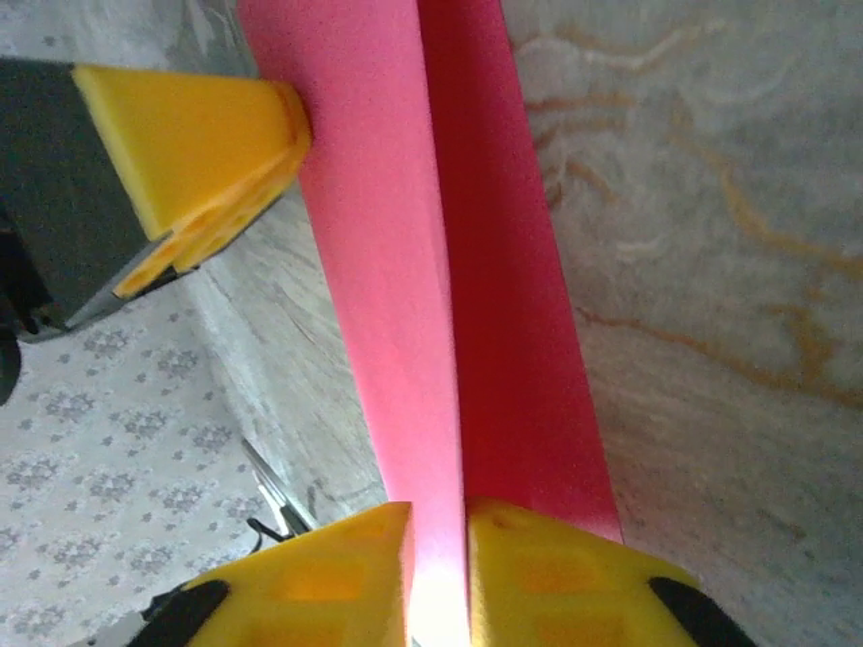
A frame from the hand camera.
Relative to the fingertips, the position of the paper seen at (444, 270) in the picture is higher.
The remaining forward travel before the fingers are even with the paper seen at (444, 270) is 2.3 cm.
